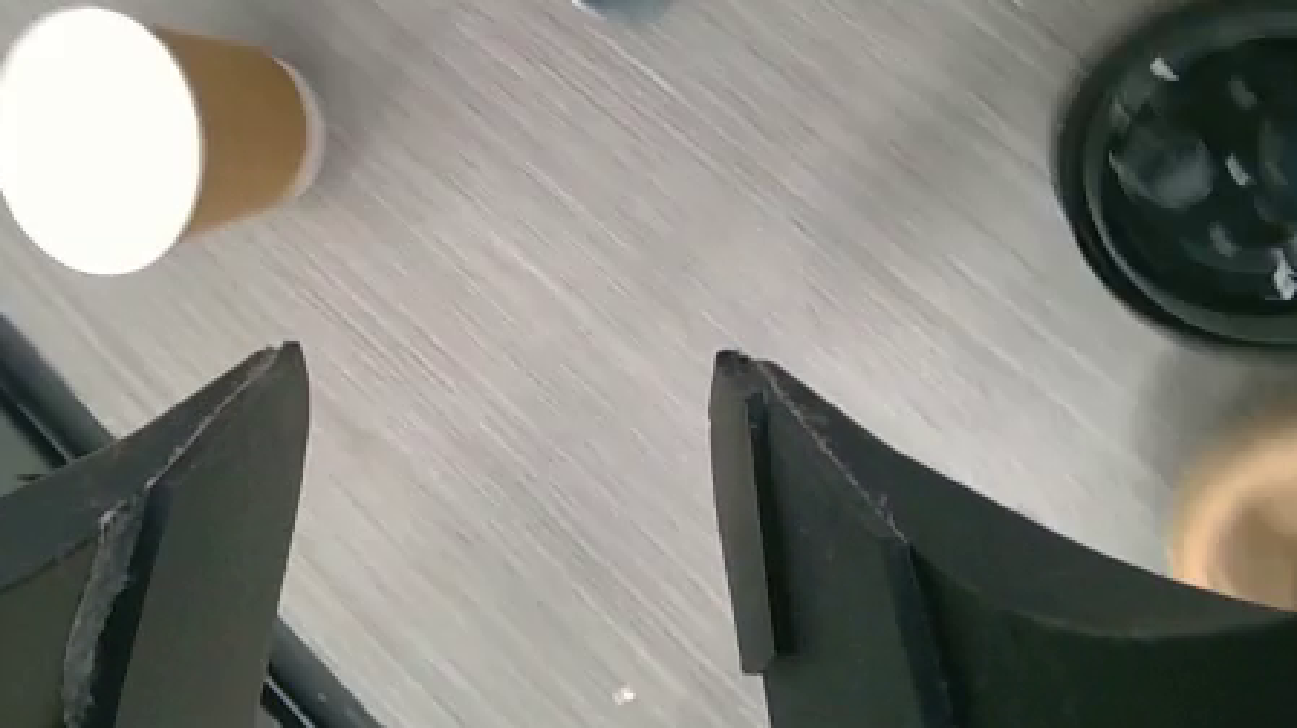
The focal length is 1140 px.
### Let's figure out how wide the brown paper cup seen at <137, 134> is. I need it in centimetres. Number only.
10.5

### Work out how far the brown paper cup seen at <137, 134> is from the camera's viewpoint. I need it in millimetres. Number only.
366

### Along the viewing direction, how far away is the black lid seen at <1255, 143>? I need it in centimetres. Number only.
27.9

